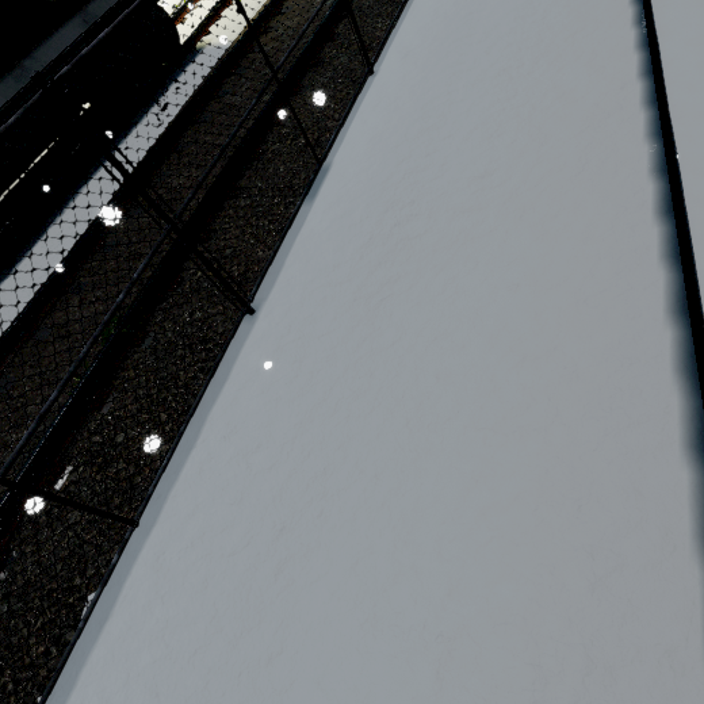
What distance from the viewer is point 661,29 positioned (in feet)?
12.8

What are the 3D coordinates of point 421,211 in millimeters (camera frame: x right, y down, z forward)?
(697, -1387, 4359)

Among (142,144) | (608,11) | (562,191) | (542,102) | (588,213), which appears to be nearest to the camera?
(588,213)

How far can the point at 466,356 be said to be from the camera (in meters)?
3.37

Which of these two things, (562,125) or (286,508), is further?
(562,125)

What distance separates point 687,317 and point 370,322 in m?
2.35

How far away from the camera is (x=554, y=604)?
2273 millimetres

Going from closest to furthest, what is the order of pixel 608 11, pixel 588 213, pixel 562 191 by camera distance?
1. pixel 588 213
2. pixel 562 191
3. pixel 608 11

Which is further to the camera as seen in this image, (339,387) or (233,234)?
(233,234)

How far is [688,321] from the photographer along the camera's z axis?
2838mm

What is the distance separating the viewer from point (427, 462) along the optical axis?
3.02 meters

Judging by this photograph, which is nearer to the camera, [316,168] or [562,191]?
[562,191]

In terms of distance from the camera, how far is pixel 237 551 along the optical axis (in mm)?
3092

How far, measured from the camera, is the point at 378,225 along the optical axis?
4.40 meters

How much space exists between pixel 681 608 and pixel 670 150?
10.1ft

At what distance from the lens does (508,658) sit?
2.22 m

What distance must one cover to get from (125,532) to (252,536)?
1.02m

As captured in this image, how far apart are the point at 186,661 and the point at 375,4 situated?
900 centimetres

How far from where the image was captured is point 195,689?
2709mm

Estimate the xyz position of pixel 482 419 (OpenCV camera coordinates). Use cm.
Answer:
(92, 48, 303)

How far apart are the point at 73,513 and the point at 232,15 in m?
11.7

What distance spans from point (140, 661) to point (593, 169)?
17.3 ft

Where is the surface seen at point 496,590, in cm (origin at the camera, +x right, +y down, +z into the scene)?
(83, 137, 241)
